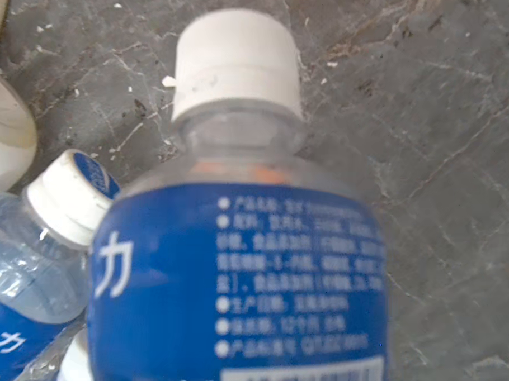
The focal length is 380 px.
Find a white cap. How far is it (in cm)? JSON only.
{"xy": [71, 191], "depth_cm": 13.6}
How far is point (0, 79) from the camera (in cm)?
17.8
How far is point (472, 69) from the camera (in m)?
0.14
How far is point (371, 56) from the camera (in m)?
0.15
